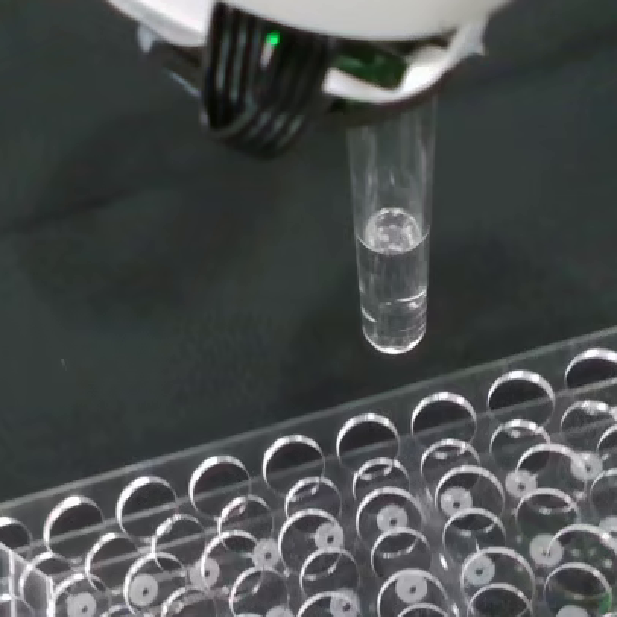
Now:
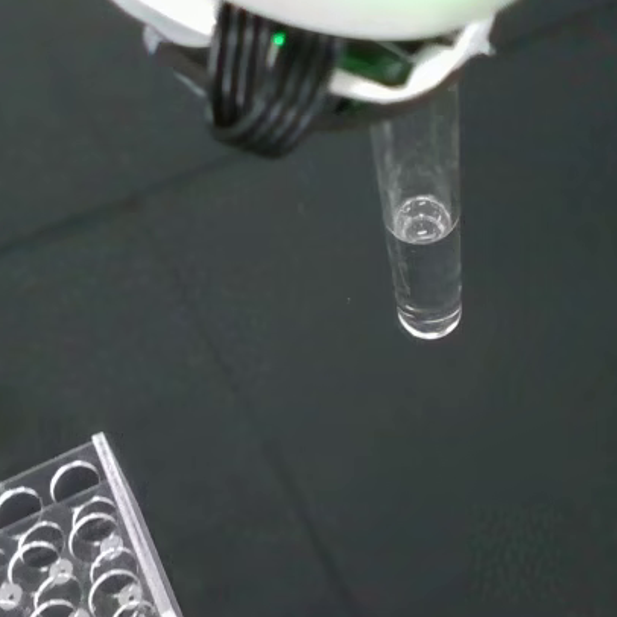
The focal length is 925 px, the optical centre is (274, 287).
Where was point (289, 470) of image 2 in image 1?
out of view
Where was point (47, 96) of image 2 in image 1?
out of view
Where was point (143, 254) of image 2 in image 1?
out of view
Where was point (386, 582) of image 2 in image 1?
out of view
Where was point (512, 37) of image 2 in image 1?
out of view
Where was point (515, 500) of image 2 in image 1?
out of view
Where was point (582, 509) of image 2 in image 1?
out of view
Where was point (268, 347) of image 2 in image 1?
out of view
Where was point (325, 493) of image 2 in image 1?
out of view
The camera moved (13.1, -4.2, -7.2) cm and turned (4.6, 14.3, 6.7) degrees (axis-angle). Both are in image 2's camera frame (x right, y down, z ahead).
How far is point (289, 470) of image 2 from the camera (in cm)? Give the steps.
Same point in image 1: out of view, so can't triangulate
Estimated depth: about 44.6 cm
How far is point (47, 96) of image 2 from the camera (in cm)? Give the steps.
Same point in image 1: out of view, so can't triangulate
Estimated depth: about 61.9 cm
